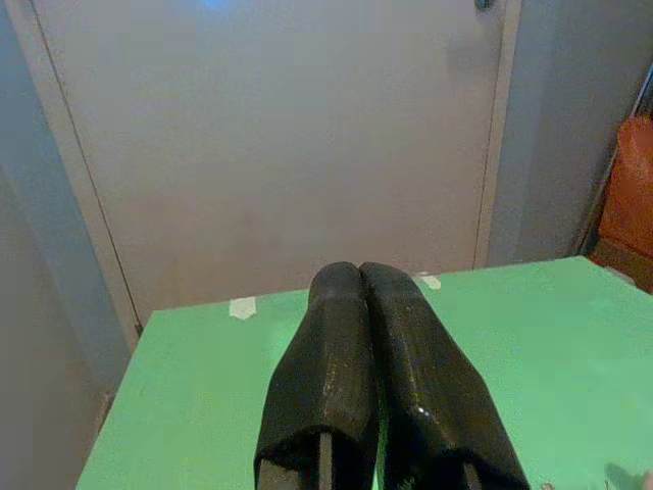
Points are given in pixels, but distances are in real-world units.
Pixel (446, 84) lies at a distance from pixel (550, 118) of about 30.5 cm.
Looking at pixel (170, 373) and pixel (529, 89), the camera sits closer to pixel (170, 373).
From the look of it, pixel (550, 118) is 101.0 cm from the camera.
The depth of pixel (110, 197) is 82.2 cm.
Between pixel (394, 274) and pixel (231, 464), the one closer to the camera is pixel (394, 274).
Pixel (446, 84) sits 90.7 cm from the camera.
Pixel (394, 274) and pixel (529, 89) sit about 105.1 cm from each other.
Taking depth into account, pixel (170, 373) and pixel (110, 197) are 52.5 cm apart.
